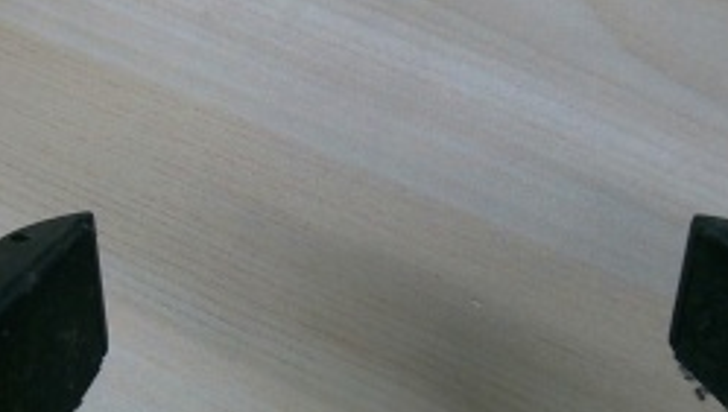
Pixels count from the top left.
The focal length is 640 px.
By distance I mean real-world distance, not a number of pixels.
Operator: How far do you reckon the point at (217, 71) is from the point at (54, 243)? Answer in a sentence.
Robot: Between the point at (217, 71) and the point at (54, 243), the distance is 9.5 centimeters.
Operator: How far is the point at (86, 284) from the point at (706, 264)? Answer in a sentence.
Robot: The actual distance between the point at (86, 284) and the point at (706, 264) is close to 8.4 centimeters.
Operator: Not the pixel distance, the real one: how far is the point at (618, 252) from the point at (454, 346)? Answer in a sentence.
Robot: The distance of the point at (618, 252) from the point at (454, 346) is about 4.3 centimeters.
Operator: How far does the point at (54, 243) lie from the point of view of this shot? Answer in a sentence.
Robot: The distance between the lens and the point at (54, 243) is 7.7 centimeters.
